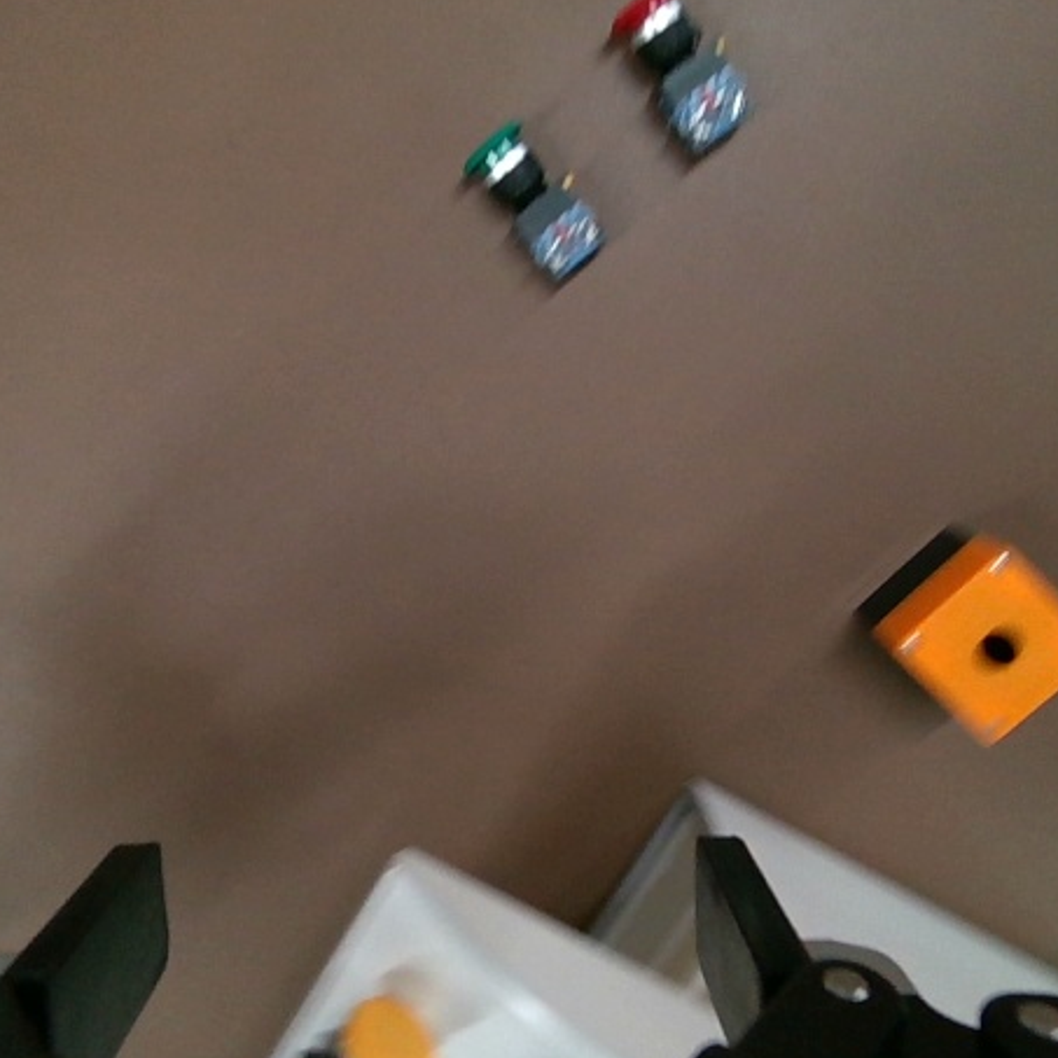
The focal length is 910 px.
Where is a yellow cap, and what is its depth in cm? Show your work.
Pixel: (384, 1047)
Edge pixels: (337, 1040), (430, 1040)
Apparent size = 430 - 337 = 93 px
True size: about 3.2 cm
Distance = focal length * true size / apparent size = 910 * 3.2 / 93 = 31.3 cm
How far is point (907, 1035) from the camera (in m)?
0.10
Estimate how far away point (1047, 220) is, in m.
0.47
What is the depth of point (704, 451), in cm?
51.1
